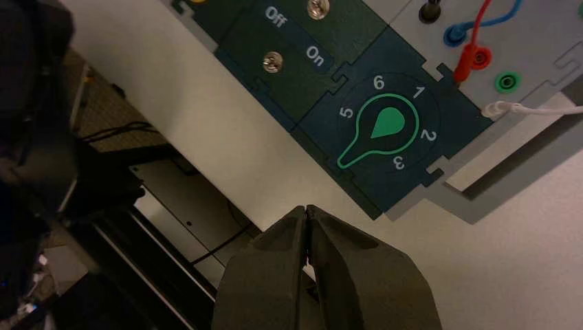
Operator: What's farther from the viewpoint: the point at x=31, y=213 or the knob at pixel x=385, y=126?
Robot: The point at x=31, y=213.
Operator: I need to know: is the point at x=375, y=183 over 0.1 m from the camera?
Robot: Yes.
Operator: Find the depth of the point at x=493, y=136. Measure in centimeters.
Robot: Approx. 19.8 cm.
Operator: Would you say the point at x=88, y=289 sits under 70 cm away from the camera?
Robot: Yes.
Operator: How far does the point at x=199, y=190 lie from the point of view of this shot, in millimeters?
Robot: Approx. 584 mm.
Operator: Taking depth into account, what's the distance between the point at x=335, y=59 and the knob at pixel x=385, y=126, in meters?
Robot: Approx. 0.067 m.
